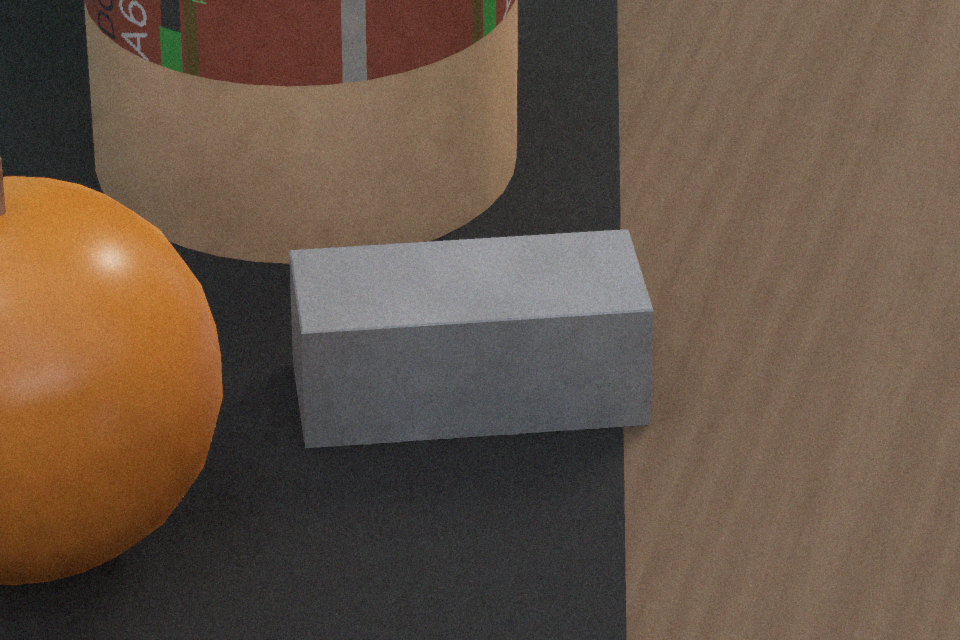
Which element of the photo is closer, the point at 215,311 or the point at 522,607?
the point at 522,607

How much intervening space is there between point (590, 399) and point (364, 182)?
0.076 metres

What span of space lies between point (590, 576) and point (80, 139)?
186 mm

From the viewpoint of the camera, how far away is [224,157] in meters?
0.682

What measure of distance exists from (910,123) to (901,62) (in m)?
0.028

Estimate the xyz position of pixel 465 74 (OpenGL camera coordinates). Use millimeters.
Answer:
(-3, 48, -687)

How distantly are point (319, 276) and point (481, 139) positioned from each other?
73 millimetres

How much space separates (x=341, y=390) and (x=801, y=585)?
9.2 centimetres

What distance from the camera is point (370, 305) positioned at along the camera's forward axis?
63.1cm

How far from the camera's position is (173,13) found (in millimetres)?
670

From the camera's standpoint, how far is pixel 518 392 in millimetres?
636

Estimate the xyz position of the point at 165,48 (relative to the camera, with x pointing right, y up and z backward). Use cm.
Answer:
(-6.1, 5.3, -67.5)

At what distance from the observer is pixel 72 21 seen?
78.1 cm

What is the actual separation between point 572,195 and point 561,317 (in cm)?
9.0

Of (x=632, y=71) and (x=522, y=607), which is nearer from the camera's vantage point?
(x=522, y=607)

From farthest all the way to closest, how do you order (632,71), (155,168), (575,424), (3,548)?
(632,71)
(155,168)
(575,424)
(3,548)

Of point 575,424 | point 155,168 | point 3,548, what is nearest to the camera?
point 3,548

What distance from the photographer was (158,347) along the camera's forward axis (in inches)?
22.62

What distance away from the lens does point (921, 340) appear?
67.0 cm

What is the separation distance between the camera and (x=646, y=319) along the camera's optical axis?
2.070ft

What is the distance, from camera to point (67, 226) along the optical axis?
0.578 m

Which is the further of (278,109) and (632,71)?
(632,71)

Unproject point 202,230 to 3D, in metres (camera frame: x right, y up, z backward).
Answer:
(-0.055, 0.018, -0.694)
